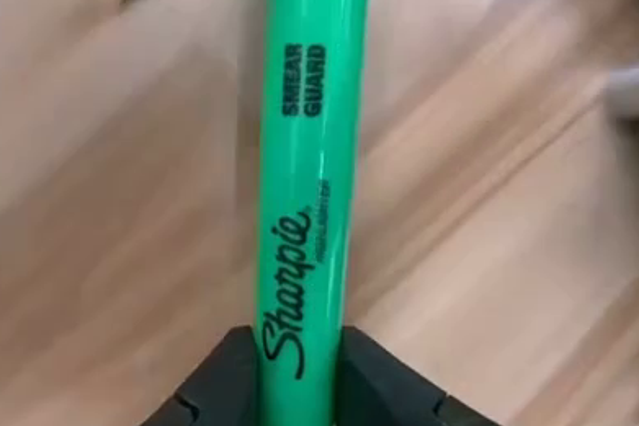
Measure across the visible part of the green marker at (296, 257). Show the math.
Real span ≈ 1.5 cm
Edges: (259, 255), (347, 260)
Apparent span = sqrt((347 - 259)^2 + (260 - 255)^2) = 88 px
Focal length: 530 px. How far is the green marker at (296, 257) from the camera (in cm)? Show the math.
Distance = focal length * real span / apparent span = 530 * 1.5 / 88 = 9.0 cm
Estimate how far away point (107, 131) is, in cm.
9.5
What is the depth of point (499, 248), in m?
0.12
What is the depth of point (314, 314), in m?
0.09
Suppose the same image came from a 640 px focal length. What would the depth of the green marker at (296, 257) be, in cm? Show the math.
Distance = focal length * real span / apparent span = 640 * 1.5 / 88 = 10.9 cm
